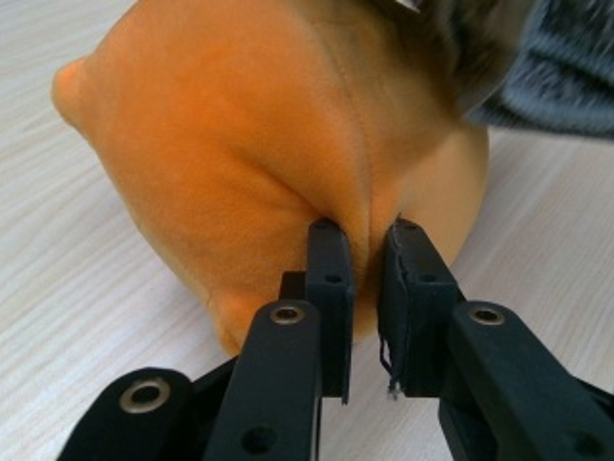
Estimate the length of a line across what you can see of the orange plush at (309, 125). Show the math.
Real size: about 10.8 cm
Edge pixels: (148, 241), (423, 45)
Apparent size = sqrt((423 - 148)^2 + (241 - 45)^2) = 338 px
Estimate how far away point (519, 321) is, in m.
0.07
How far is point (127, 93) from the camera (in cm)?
12.8
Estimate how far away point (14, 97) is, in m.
0.25
